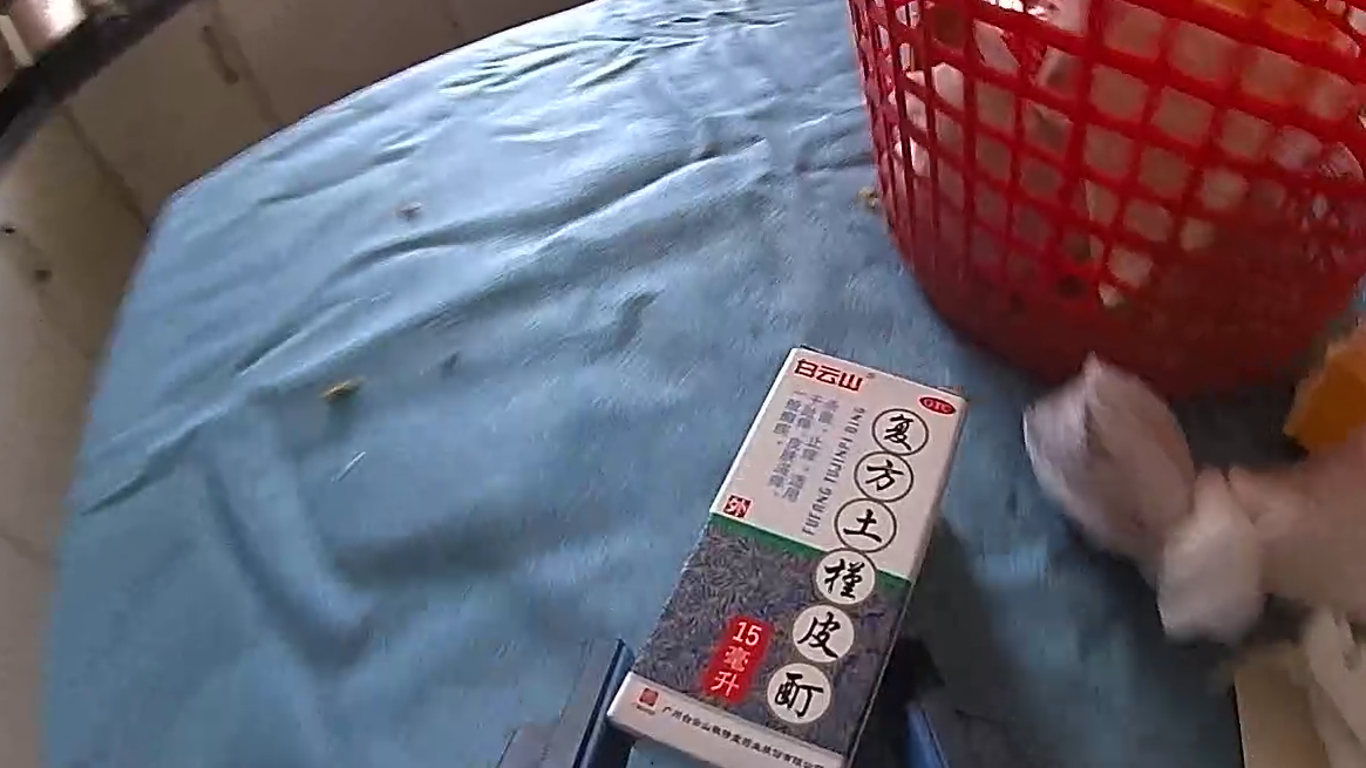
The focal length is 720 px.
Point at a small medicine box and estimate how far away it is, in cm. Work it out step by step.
Location: (799, 569)
Opposite edges: (695, 546), (901, 625)
Size in pixels = sqrt((901 - 695)^2 + (625 - 546)^2) = 221 px
Actual size ≈ 3.3 cm
Distance from the camera = focal length * actual size / size in pixels = 720 * 3.3 / 221 = 10.8 cm
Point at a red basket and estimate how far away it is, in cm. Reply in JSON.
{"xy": [1176, 45], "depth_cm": 7.7}
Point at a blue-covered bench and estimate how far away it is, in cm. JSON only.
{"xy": [412, 398], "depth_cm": 18.2}
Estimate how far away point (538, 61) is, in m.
0.285
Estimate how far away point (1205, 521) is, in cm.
11.3
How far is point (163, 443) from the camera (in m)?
0.187
